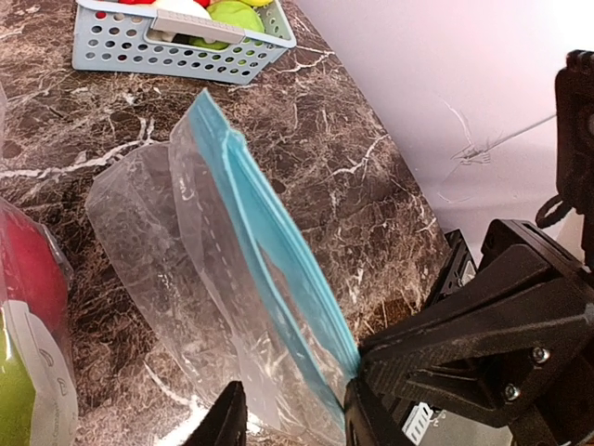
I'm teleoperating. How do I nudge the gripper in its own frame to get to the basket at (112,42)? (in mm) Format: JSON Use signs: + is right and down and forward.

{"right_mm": -151, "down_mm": -141, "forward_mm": 188}

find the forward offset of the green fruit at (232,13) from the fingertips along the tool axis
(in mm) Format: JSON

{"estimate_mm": 249}

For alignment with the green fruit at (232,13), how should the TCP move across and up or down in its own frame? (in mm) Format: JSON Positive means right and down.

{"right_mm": -58, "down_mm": -166}

